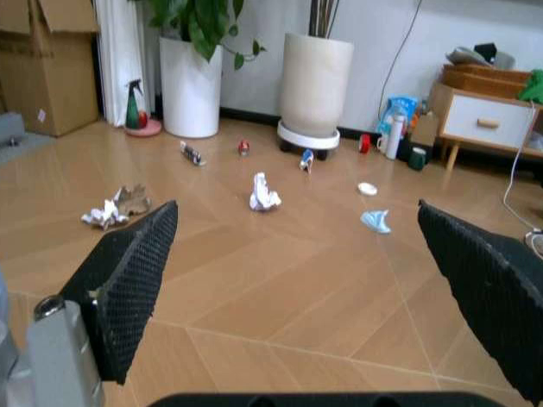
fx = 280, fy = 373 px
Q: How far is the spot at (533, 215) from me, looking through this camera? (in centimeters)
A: 146.7 cm.
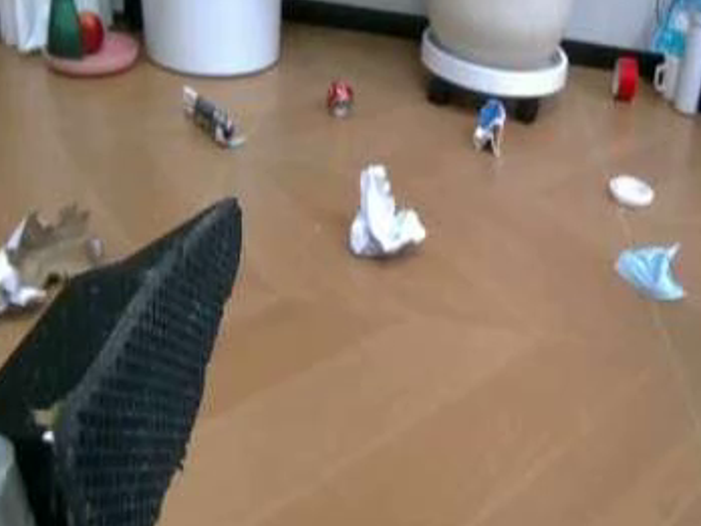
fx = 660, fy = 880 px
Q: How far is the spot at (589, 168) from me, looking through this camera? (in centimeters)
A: 142.7 cm.
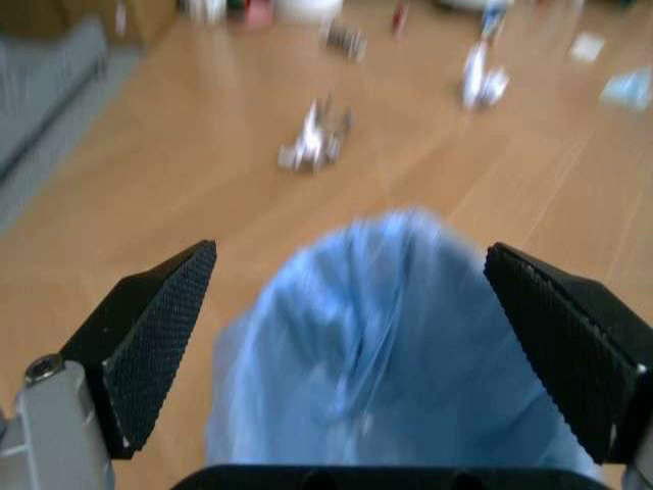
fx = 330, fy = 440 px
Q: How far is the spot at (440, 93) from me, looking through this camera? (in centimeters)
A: 101.0 cm.
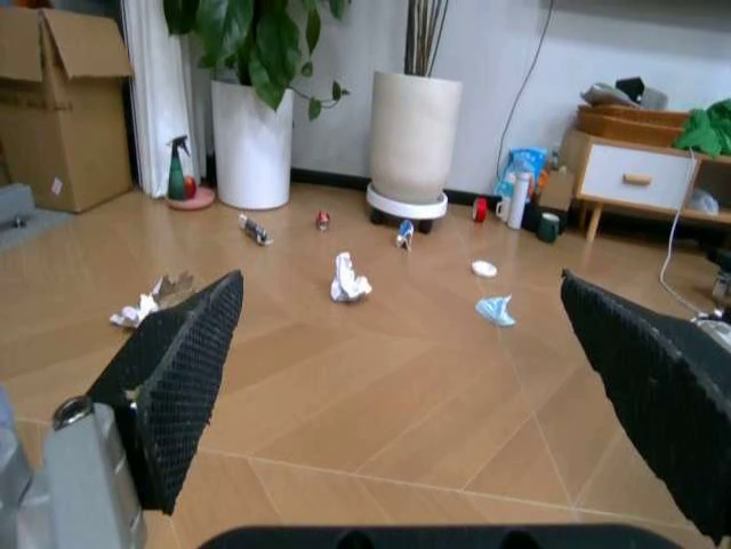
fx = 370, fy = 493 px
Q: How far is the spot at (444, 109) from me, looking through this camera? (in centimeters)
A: 155.0 cm.
